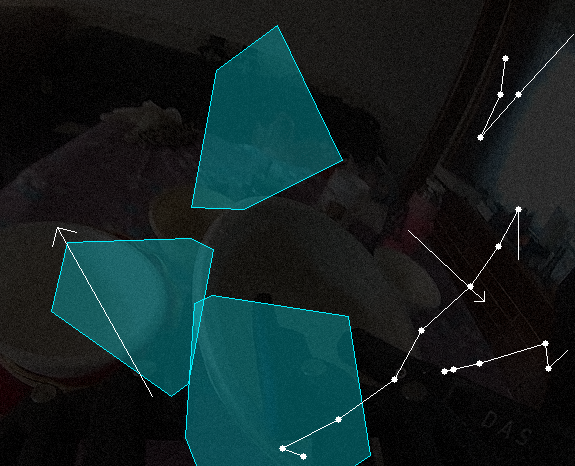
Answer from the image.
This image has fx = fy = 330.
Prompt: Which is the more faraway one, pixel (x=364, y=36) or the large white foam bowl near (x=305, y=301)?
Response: pixel (x=364, y=36)

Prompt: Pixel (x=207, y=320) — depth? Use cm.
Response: 9.1 cm

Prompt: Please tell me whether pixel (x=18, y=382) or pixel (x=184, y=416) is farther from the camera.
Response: pixel (x=18, y=382)

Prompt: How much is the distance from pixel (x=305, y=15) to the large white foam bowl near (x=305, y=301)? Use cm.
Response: 185.6 cm

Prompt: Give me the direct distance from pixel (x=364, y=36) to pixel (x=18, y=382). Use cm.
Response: 206.2 cm

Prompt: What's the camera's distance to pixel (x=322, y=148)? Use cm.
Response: 142.0 cm

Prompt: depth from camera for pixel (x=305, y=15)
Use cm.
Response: 155.3 cm

